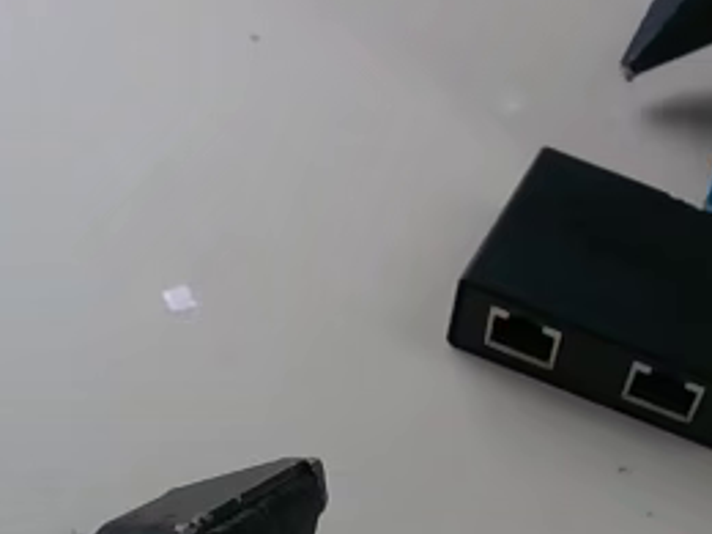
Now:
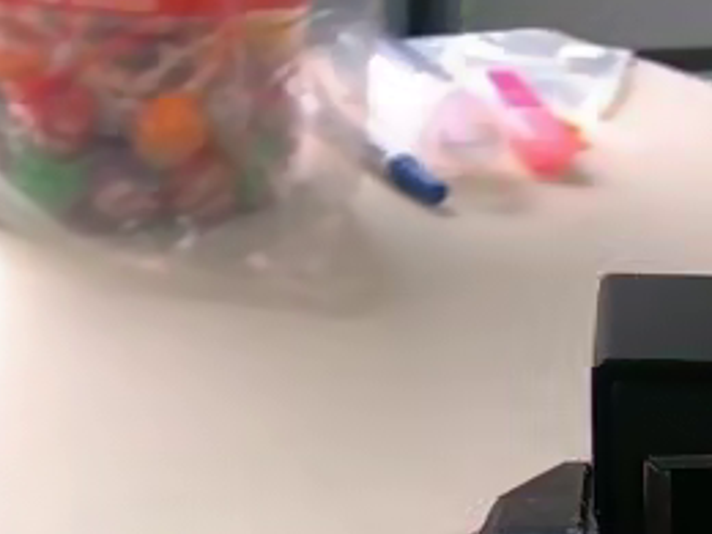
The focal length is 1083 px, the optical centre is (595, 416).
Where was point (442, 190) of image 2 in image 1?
out of view
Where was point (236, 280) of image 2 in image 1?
out of view
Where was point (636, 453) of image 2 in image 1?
moved
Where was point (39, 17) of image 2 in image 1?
out of view
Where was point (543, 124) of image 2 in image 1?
out of view
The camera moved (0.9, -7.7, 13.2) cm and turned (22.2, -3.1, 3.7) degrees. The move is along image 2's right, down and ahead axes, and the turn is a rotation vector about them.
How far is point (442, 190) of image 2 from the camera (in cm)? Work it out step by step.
In image 1: out of view, so can't triangulate
Estimated depth ~ 43.4 cm
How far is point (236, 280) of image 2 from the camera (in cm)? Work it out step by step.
In image 1: out of view, so can't triangulate
Estimated depth ~ 34.9 cm
